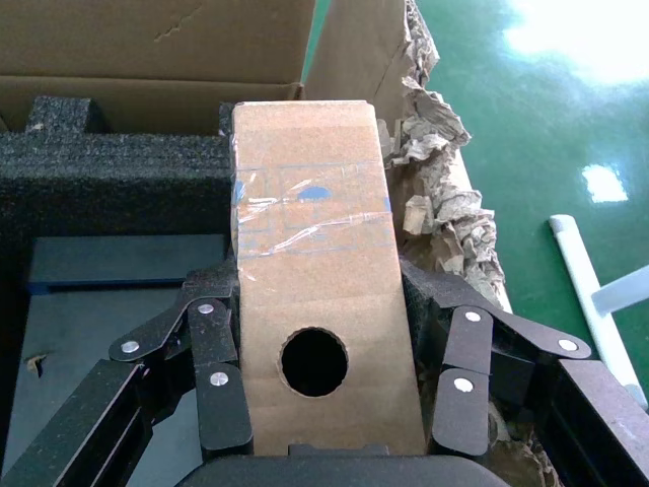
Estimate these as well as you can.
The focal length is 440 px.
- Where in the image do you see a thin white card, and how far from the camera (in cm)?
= Not in view
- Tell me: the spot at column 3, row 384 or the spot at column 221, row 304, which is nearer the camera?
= spot at column 221, row 304
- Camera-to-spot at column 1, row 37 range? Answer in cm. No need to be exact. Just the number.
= 28
